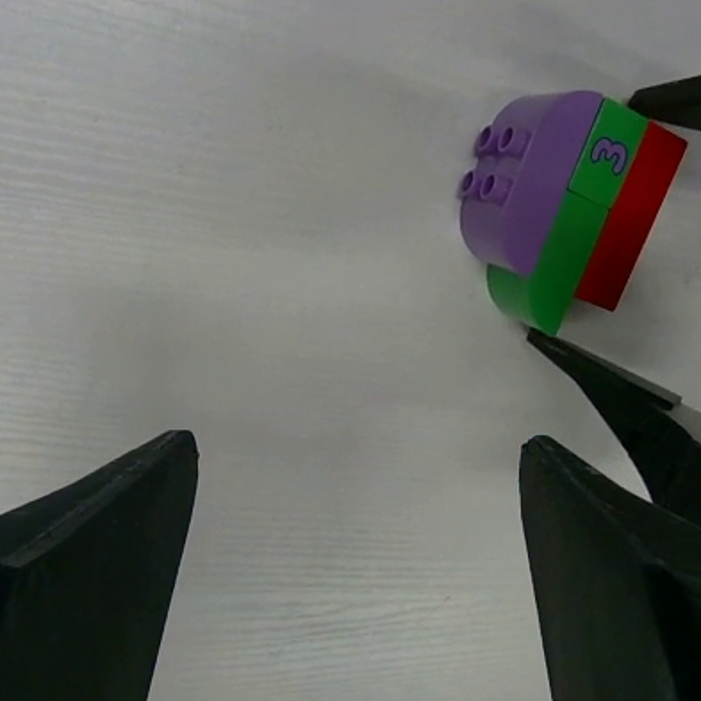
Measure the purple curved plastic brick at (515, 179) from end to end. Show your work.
True size ≈ 5.8 cm
Endpoints: (483, 261), (549, 95)
Size in pixels = sqrt((549 - 483)^2 + (261 - 95)^2) = 179 px
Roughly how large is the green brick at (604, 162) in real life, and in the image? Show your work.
True size ≈ 3.1 cm
Endpoints: (589, 198), (627, 109)
Size in pixels = sqrt((627 - 589)^2 + (198 - 109)^2) = 97 px
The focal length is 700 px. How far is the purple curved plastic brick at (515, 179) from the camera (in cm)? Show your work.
Depth = focal length * true size / size in pixels = 700 * 5.8 / 179 = 22.7 cm
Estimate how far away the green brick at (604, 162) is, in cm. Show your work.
Depth = focal length * true size / size in pixels = 700 * 3.1 / 97 = 22.4 cm
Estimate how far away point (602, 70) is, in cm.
25.2
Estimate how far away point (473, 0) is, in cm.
23.0
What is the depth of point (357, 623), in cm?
29.3
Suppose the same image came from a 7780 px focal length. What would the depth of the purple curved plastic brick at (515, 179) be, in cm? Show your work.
Depth = focal length * true size / size in pixels = 7780 * 5.8 / 179 = 252.1 cm
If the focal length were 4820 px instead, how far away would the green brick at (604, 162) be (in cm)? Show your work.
Depth = focal length * true size / size in pixels = 4820 * 3.1 / 97 = 154.0 cm
